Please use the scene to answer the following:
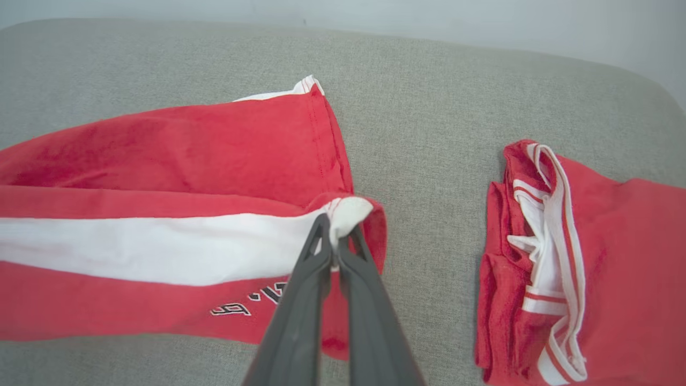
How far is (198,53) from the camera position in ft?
1.00

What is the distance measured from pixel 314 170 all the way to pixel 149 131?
142 mm

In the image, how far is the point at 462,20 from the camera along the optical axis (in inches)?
16.67

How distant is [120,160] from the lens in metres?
0.21

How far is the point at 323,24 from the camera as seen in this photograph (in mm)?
476

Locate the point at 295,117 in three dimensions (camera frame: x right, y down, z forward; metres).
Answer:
(-0.043, -0.070, 0.247)

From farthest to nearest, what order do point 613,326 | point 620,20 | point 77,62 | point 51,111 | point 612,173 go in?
point 620,20
point 77,62
point 51,111
point 612,173
point 613,326

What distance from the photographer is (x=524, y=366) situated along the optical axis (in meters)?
0.16

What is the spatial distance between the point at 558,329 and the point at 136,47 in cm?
49.4

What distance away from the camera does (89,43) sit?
322 mm

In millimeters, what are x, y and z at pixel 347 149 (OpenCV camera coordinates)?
(5, -38, 237)

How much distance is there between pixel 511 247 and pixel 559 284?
1.46 inches

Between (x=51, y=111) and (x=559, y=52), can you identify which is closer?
(x=51, y=111)

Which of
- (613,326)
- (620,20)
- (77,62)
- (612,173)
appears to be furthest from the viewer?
(620,20)

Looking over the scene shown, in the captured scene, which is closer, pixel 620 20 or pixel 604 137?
pixel 604 137

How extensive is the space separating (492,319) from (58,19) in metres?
0.66

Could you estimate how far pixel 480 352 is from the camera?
6.70 inches

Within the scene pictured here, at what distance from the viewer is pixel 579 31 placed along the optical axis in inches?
15.68

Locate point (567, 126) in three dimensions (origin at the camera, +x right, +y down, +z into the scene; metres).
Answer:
(0.228, -0.066, 0.256)

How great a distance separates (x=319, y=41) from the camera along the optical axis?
318 mm

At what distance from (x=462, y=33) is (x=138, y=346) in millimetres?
583

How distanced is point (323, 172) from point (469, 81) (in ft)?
0.63

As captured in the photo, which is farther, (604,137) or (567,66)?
(567,66)
